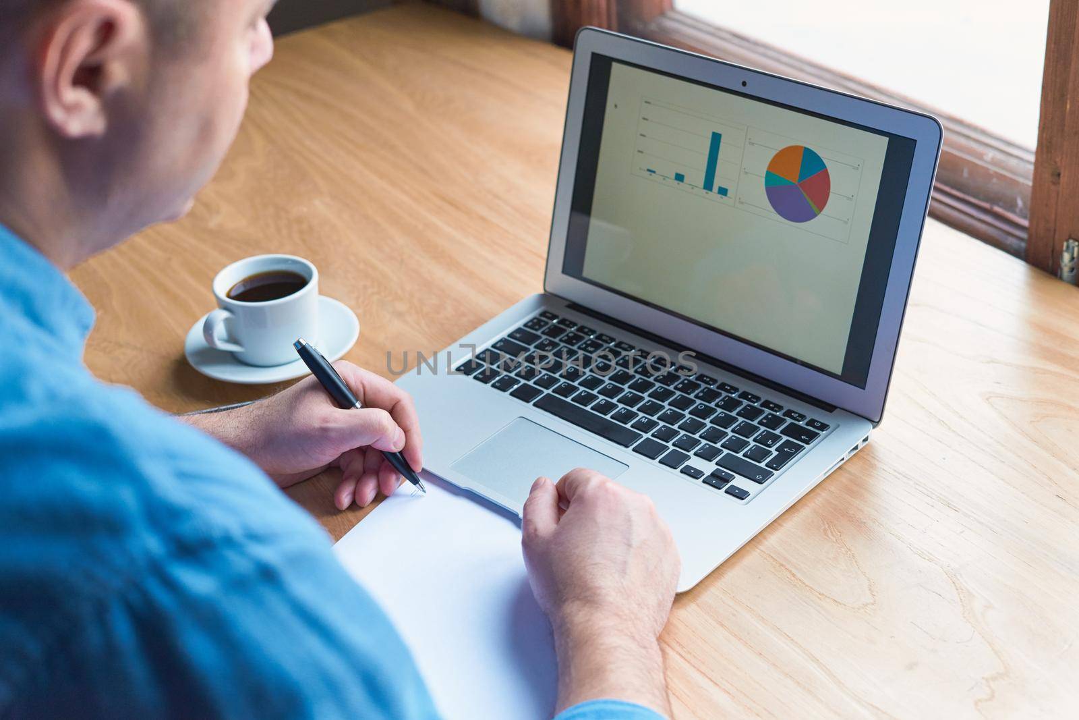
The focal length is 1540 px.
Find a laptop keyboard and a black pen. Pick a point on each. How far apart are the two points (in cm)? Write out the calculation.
Laptop keyboard: pixel (647, 405), depth ~ 112.1 cm
Black pen: pixel (348, 401), depth ~ 107.9 cm
Difference across the image ~ 21.4 cm
Depth difference = 112.1 - 107.9 = 4.2 cm
Straight-line distance = sqrt(difference across the image**2 + depth difference**2) = sqrt(21.4**2 + 4.2**2) = 21.8 cm
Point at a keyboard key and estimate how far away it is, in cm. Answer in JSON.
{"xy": [587, 420], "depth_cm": 111.4}
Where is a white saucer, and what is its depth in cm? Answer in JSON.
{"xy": [242, 374], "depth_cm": 117.9}
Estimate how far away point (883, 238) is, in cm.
105.9
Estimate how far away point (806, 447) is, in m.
1.074
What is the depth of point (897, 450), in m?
1.092
